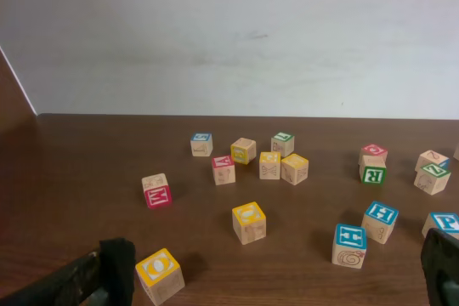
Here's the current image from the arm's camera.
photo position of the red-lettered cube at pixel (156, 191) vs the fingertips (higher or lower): Higher.
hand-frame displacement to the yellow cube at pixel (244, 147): Left by 0.041 m, down by 0.113 m, forward by 0.329 m.
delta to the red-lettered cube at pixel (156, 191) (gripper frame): Left by 0.145 m, down by 0.128 m, forward by 0.225 m.
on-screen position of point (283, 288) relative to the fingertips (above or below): Below.
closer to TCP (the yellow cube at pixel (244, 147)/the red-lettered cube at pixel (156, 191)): The red-lettered cube.
